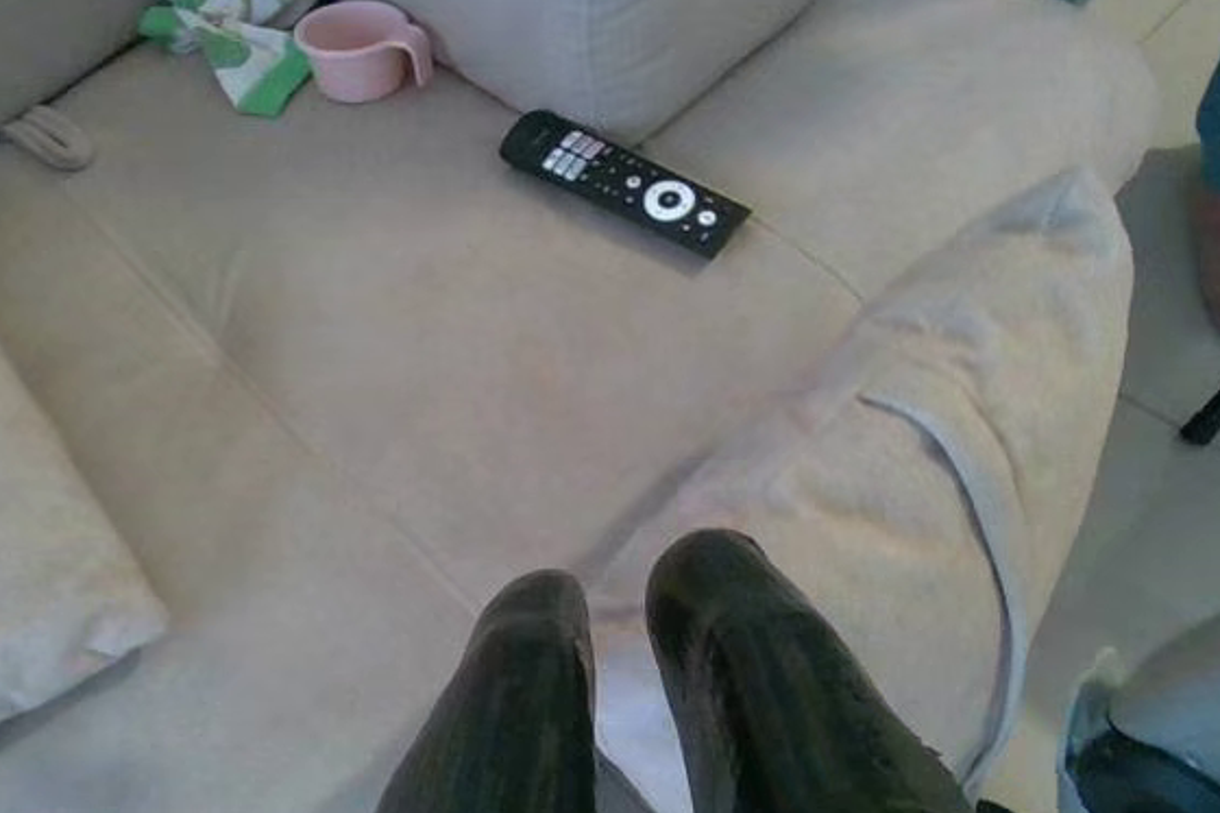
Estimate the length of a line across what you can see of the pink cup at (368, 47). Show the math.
True size ≈ 7.8 cm
Edges: (312, 65), (420, 31)
Apparent size = √((420 − 312)² + (65 − 31)²) = 113 px
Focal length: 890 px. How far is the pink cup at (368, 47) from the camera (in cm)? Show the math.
Depth = focal length × true size / apparent size = 890 × 7.8 / 113 = 61.4 cm
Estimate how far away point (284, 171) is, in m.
0.610
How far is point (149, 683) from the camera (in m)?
0.461
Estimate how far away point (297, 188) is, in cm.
60.0
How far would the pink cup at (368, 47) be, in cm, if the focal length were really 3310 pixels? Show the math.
Depth = focal length × true size / apparent size = 3310 × 7.8 / 113 = 228.5 cm
